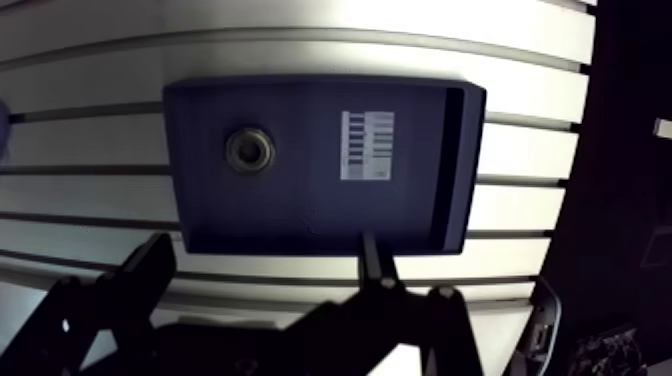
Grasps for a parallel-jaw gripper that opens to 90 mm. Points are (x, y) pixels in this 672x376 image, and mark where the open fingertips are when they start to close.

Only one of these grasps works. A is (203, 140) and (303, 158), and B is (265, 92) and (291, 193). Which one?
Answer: A

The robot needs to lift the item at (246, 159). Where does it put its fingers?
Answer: [[217, 129], [287, 169]]

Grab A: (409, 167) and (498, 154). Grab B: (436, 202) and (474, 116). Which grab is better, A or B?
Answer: A

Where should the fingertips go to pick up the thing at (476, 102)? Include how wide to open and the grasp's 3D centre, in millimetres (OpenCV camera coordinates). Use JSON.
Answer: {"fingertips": [[427, 168], [480, 167]], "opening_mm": 42, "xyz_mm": [89, -22, 268]}

